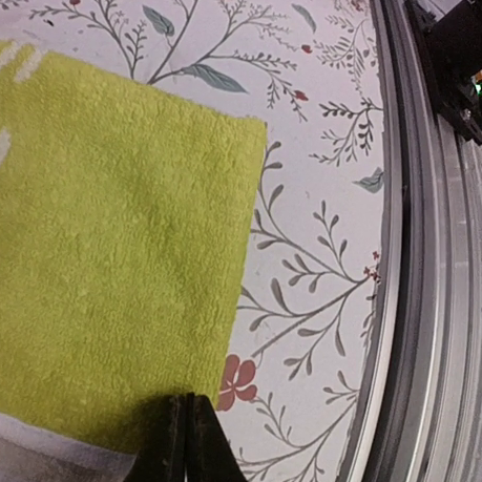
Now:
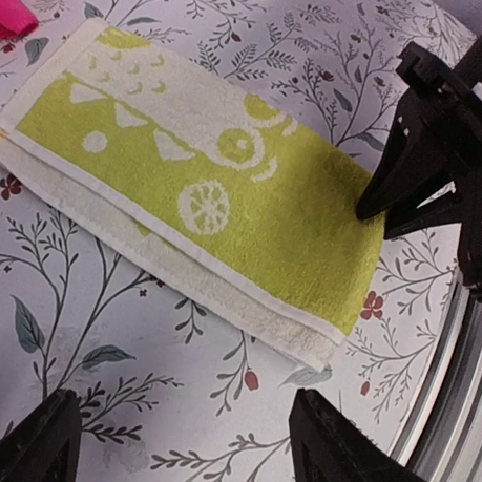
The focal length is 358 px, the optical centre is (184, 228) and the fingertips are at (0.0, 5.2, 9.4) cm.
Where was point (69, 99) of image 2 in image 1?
out of view
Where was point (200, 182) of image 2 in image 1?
out of view
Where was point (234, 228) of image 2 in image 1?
out of view
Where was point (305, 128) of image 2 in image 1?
[58, 60]
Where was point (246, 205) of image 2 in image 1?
out of view
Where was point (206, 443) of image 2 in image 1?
out of view
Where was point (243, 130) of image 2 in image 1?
out of view
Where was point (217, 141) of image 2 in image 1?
out of view
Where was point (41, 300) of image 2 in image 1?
out of view
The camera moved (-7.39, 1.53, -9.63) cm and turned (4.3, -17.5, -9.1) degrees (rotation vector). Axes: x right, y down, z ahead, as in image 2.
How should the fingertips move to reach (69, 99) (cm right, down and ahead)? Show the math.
Match in image 1: out of view, so can't triangulate
Depth by eye ≈ 20.2 cm
Right of the camera ≈ -7.0 cm
Down from the camera ≈ -7.9 cm
Offset = (right, down, depth) − fingertips = (-7.0, -7.9, 20.2) − (0.0, 5.2, 9.4) = (-7.0, -13.1, 10.8) cm
Would closing now pinch that exact spot? no
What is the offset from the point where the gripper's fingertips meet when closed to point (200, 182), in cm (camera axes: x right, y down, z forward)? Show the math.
Match in image 1: out of view, so can't triangulate
Depth by eye ≈ 19.6 cm
Right of the camera = (x − centre x) × depth ÷ focal length = (200 − 184) × 19.6 ÷ 358 = 0.9 cm
Down from the camera = (y − centre y) × depth ÷ focal length = (182 − 228) × 19.6 ÷ 358 = -2.5 cm
Offset = (right, down, depth) − fingertips = (0.9, -2.5, 19.6) − (0.0, 5.2, 9.4) = (0.9, -7.7, 10.2) cm
Would closing now pinch that exact spot? no
